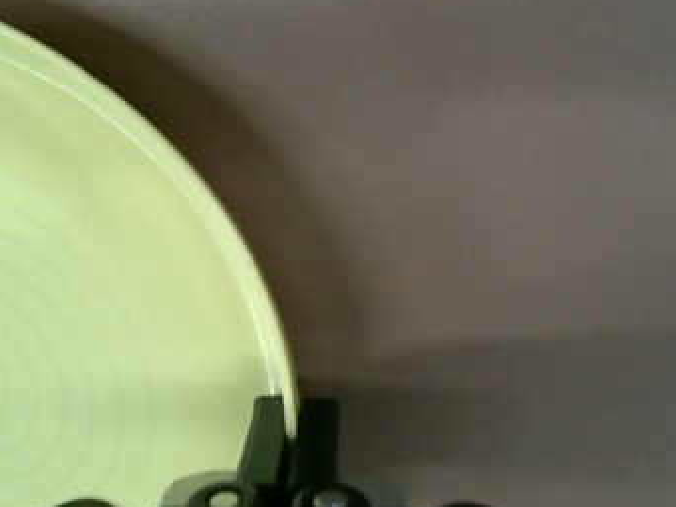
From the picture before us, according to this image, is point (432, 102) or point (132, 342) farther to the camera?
point (132, 342)

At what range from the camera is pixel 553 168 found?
0.462 feet

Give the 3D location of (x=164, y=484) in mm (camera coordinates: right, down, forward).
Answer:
(-39, 51, 178)

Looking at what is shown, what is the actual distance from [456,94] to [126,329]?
0.269 feet

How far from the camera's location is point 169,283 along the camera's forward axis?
154 mm

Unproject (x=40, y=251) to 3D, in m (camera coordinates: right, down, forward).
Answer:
(-0.059, -0.001, 0.156)

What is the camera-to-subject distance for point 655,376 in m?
0.157

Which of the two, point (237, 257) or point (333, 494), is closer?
point (333, 494)

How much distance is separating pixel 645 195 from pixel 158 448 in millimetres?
114

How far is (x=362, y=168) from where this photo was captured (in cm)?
14.5

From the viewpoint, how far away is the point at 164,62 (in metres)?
0.141

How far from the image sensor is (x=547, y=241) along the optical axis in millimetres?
147

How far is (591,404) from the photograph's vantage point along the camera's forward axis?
0.162m

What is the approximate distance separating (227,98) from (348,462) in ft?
0.278

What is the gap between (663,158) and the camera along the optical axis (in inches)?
5.41

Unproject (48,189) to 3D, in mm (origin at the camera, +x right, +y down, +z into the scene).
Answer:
(-56, -12, 148)

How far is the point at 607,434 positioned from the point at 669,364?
0.067 ft

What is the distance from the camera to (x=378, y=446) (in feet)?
0.567

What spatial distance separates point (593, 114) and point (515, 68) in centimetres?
1.6

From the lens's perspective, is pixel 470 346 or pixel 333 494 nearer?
pixel 333 494
